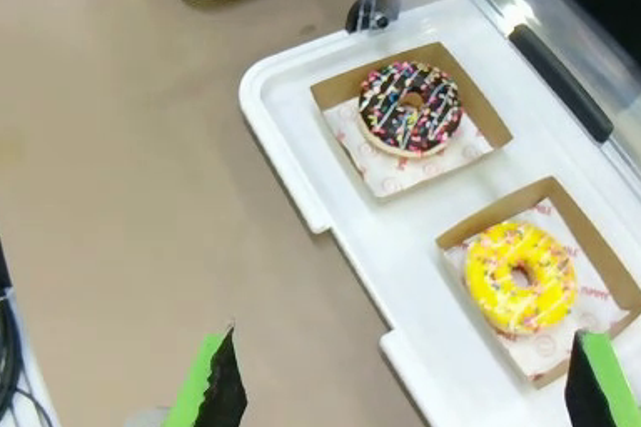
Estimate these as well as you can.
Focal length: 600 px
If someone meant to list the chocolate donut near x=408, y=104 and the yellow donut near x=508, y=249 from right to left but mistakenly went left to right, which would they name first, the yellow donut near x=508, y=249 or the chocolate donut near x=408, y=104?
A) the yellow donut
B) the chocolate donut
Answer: B
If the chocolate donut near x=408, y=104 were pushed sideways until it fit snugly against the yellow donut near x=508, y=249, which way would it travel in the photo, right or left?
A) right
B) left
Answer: A
